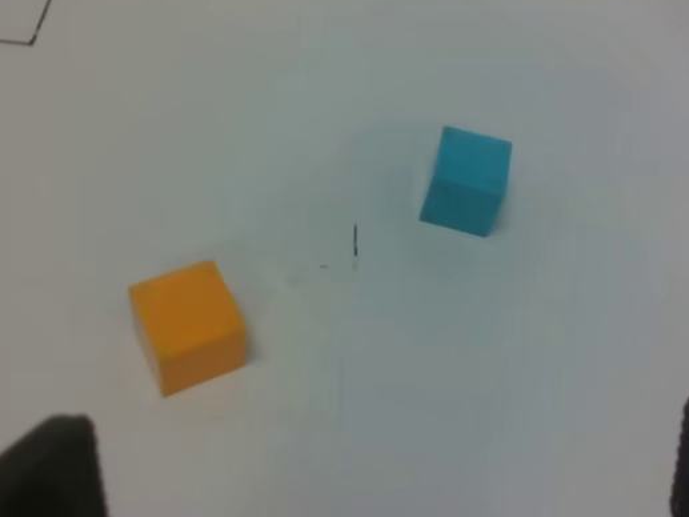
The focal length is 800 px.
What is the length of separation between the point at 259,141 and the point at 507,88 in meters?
0.179

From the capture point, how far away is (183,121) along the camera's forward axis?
494mm

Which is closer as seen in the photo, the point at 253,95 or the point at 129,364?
the point at 129,364

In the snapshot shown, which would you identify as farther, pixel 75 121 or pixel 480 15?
pixel 480 15

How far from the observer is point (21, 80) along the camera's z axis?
1.642ft

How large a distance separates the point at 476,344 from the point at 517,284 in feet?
0.161

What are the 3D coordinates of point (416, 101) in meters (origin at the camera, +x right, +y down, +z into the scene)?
(0.048, -0.104, 0.529)

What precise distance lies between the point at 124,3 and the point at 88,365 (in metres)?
0.291

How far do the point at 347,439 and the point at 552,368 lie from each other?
0.375 ft

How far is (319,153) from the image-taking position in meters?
0.489

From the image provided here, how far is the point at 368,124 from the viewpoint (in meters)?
0.510

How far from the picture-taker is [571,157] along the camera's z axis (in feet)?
1.679

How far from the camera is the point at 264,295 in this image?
16.48 inches

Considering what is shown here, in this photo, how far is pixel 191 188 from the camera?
460 mm

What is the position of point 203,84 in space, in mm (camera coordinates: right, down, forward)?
(-91, -112, 517)

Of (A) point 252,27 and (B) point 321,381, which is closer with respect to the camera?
(B) point 321,381

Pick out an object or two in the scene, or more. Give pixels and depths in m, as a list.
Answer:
- loose sky-blue cube [468, 180]: 0.433 m

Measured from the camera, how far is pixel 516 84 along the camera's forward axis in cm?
55.2
